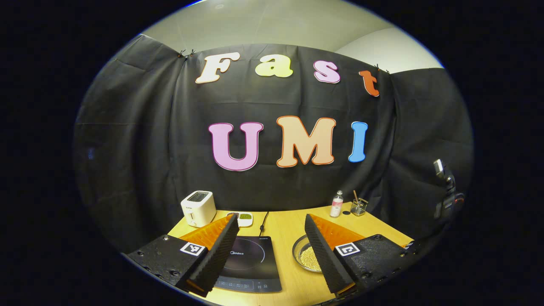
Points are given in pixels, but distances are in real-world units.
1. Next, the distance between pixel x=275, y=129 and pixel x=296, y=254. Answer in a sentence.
In the real scene, pixel x=275, y=129 and pixel x=296, y=254 are separated by 63.5 centimetres, point to point.
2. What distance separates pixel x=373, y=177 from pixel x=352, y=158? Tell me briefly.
Pixel x=373, y=177 and pixel x=352, y=158 sit about 29.2 centimetres from each other.
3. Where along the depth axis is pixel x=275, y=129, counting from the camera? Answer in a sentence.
In this image, the depth of pixel x=275, y=129 is roughly 67.3 centimetres.
